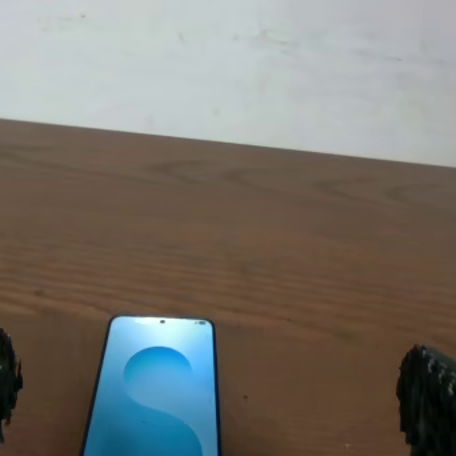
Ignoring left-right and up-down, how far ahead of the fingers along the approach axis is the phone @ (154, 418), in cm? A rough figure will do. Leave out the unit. 10
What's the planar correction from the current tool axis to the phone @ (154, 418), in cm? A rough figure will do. 3 to the left; 14 down
